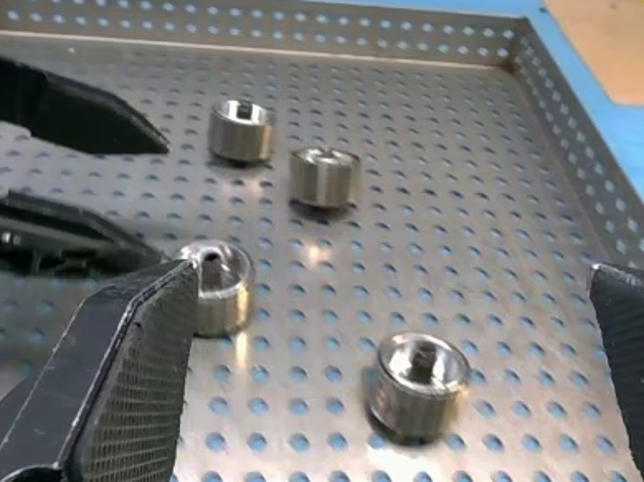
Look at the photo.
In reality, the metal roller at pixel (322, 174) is 3 cm wide.
